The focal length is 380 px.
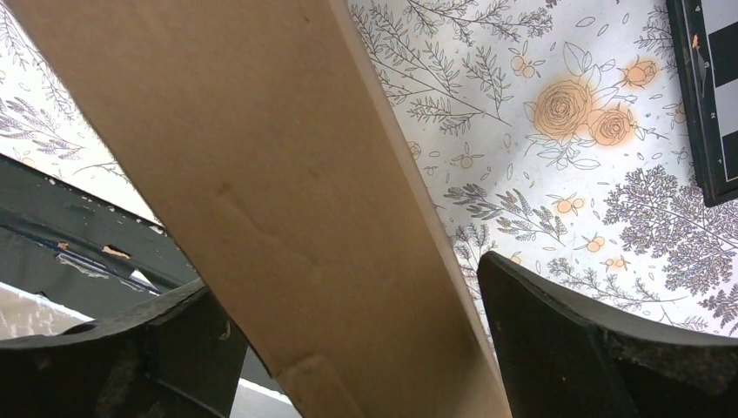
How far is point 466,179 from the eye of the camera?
11.60 inches

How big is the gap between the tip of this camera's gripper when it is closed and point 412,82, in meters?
0.17

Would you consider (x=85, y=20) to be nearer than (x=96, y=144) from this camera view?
Yes

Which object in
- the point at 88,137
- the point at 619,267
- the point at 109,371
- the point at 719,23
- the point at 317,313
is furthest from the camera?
the point at 619,267

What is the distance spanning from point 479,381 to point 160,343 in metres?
0.10

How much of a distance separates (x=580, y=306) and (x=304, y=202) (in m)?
0.07

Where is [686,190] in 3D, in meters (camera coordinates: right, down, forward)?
(0.247, -0.018, 0.293)

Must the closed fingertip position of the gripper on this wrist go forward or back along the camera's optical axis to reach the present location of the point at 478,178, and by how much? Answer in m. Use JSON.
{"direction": "forward", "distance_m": 0.145}

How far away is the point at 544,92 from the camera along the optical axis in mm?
268

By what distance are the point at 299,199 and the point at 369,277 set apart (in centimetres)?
2.7

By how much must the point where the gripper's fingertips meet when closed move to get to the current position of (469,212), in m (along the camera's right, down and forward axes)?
(0.079, -0.019, 0.156)

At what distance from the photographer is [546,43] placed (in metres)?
0.26

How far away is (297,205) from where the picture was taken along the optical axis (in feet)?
0.29

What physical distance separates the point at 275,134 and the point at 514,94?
234mm

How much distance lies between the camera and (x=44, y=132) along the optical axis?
28.8 centimetres

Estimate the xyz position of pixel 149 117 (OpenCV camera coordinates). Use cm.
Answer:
(-4.5, -1.9, 7.5)

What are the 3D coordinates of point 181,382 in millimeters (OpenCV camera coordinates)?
(-44, 39, 86)

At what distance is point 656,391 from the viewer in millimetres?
57

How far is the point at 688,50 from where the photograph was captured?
236mm

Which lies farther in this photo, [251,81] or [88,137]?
[88,137]

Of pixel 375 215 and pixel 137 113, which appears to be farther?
pixel 375 215

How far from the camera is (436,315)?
0.11 m

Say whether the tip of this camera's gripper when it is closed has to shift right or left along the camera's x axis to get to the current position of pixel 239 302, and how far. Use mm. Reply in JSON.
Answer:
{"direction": "left", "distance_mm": 30}

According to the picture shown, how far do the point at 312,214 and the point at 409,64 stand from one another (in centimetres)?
20.7

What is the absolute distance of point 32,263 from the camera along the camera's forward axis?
330 millimetres

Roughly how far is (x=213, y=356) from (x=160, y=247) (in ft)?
0.86

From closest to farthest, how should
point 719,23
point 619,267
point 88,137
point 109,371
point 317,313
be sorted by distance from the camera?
point 109,371
point 317,313
point 719,23
point 88,137
point 619,267
